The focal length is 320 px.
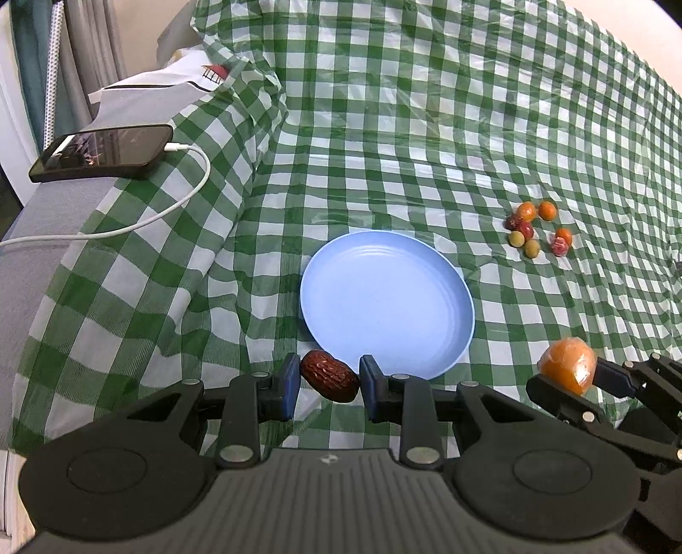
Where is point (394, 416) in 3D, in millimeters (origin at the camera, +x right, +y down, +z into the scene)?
(21, 44, 98)

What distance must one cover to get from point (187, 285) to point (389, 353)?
207 mm

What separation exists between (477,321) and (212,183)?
0.347 metres

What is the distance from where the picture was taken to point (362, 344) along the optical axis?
12.68 inches

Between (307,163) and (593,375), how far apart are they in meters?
0.483

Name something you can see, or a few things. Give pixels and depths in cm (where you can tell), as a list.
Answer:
- green-and-white checked cloth (405, 128): 53.7 cm
- empty light blue plate (386, 303): 35.4 cm
- white cable (171, 209)
- wrinkled brown date (329, 380): 13.5 cm
- black phone (102, 151): 22.5 cm

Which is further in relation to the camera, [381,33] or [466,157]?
[466,157]

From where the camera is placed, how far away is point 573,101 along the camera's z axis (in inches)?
18.59

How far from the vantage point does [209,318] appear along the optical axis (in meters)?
0.255

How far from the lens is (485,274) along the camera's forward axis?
393mm

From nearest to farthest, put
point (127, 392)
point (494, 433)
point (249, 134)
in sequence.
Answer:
point (494, 433) < point (127, 392) < point (249, 134)

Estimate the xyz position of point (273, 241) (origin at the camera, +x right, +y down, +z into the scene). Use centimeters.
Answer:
(-7.3, -5.3, 38.7)

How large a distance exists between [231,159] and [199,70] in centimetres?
17.0

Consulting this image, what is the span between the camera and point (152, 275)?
226 mm

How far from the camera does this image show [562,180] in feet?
1.757

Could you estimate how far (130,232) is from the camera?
214 mm

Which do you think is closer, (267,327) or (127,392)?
(127,392)

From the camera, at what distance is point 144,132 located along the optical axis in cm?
24.9
